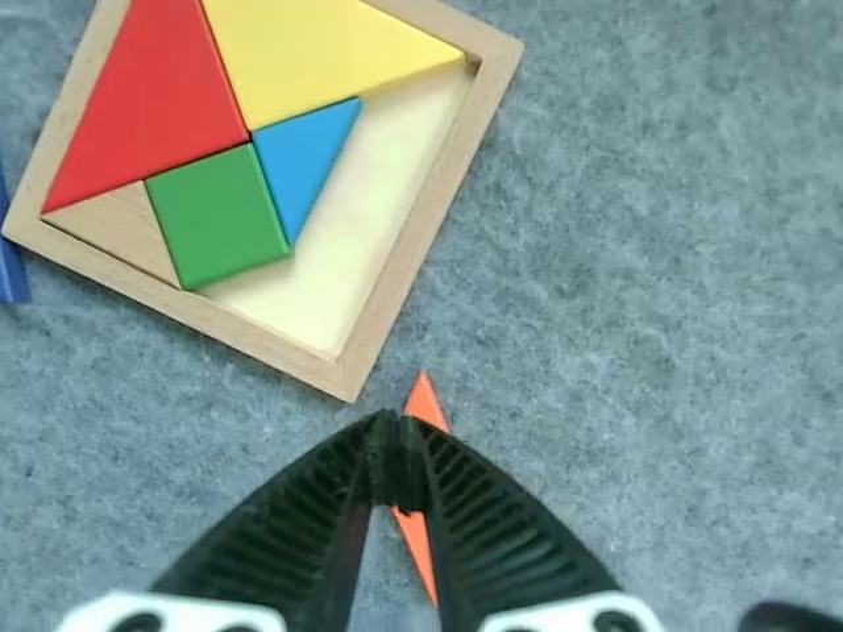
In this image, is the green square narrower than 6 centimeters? Yes
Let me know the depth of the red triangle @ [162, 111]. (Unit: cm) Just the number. 17.8
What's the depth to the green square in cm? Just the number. 18.0
